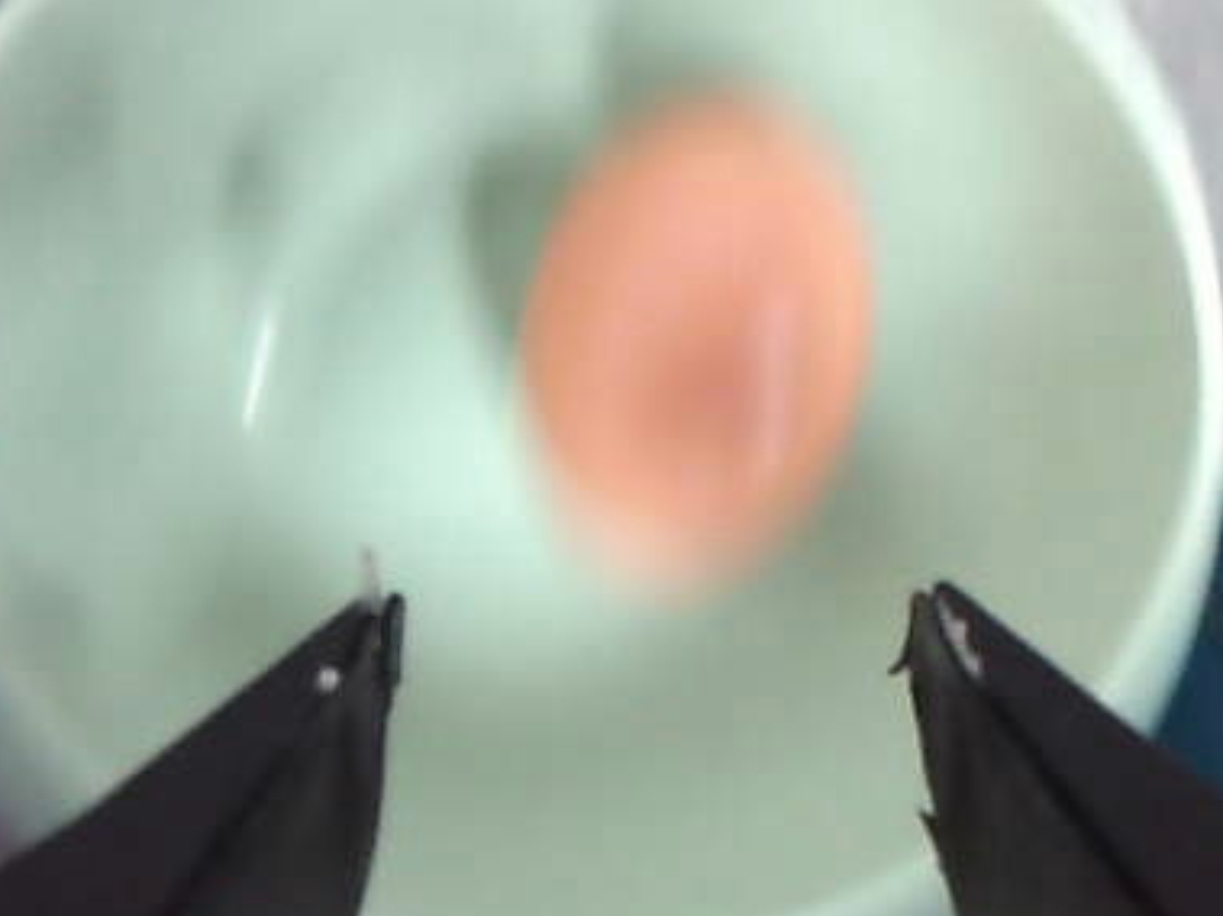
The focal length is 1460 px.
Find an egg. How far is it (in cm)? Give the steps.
Location: (698, 308)
Opposite edges: (521, 343), (866, 343)
Span in pixels = 866 - 521 = 345 px
Real span ≈ 4.4 cm
Distance = focal length · real span / span in pixels = 1460 · 4.4 / 345 = 18.6 cm
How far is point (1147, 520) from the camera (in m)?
0.159
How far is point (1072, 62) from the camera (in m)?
0.164
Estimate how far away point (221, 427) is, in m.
0.189
